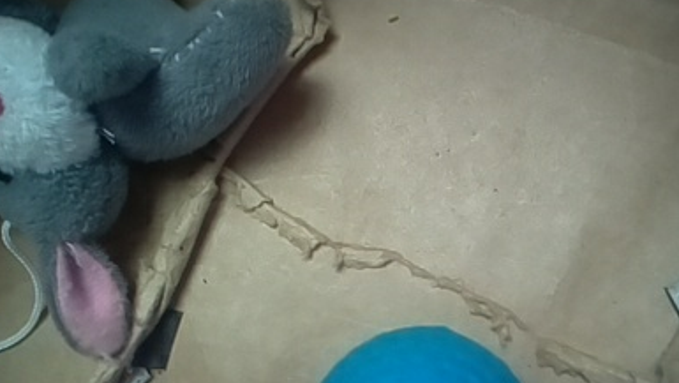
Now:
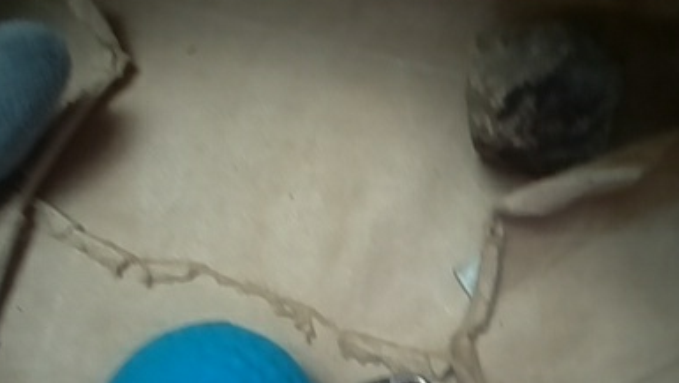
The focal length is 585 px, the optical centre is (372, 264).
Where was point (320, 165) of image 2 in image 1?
[529, 158]
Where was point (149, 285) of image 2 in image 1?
[339, 269]
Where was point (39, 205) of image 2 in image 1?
[229, 175]
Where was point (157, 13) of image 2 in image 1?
out of view
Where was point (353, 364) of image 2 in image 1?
[549, 374]
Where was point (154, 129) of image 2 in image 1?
[351, 104]
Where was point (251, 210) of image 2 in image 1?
[451, 201]
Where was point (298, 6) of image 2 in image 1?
out of view
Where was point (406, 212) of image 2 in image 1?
[620, 219]
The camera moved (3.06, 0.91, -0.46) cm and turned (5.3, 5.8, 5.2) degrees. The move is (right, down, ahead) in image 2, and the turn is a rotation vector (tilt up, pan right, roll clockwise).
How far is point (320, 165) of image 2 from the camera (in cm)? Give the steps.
In image 1: (529, 158)
Lens distortion: small
With the camera's turn undone = (529, 158) rotated by (-5.3, -5.8, -5.2) degrees = (458, 204)
Shift in x = 458 - 320 = 138 px
Pixels from centre = 458 - 372 = 86 px
Depth = (focal length · move right - pixels from centre · move ahead) / shift = (585 · 3.06 - 86 · (-0.46)) / 138 = (1790.1 - (-39.56)) / 138 = 1829.66 / 138 = 13.3 cm
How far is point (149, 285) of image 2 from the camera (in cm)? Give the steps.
In image 1: (339, 269)
Lens distortion: small
With the camera's turn undone = (339, 269) rotated by (-5.3, -5.8, -5.2) degrees = (282, 329)
Shift in x = 282 - 149 = 133 px
Pixels from centre = 282 - 372 = -90 px
Depth = (focal length · move right - pixels from centre · move ahead) / shift = (585 · 3.06 - (-90) · (-0.46)) / 133 = (1790.1 - 41.4) / 133 = 1748.7 / 133 = 13.1 cm
